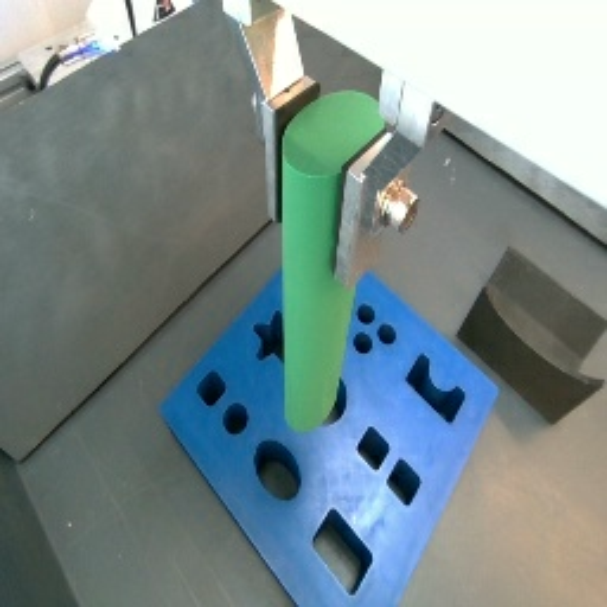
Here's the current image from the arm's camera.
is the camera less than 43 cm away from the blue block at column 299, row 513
Yes
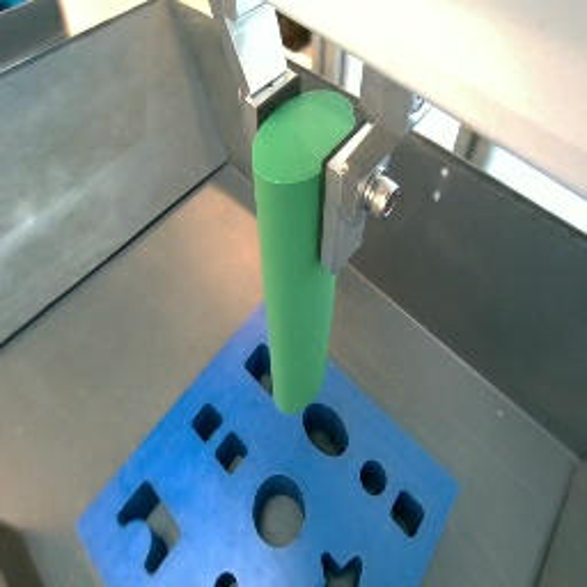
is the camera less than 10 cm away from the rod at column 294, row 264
No
